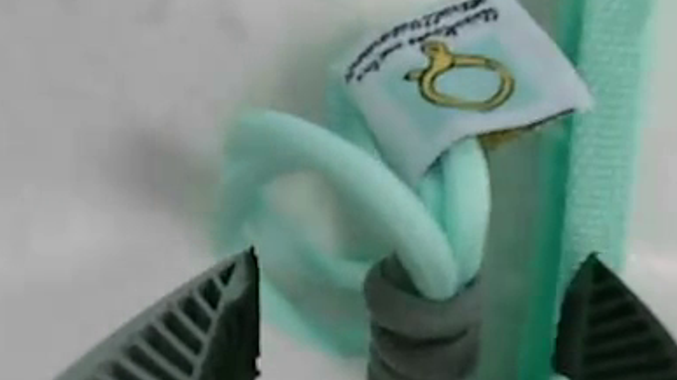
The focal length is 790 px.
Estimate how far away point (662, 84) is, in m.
0.13
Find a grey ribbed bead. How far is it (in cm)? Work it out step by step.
Pixel: (425, 365)
Opposite edges: (368, 365), (478, 365)
Apparent span = 478 - 368 = 110 px
Actual span ≈ 1.4 cm
Distance from the camera = focal length * actual span / apparent span = 790 * 1.4 / 110 = 10.1 cm
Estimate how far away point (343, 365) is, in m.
0.14
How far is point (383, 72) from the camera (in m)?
0.10
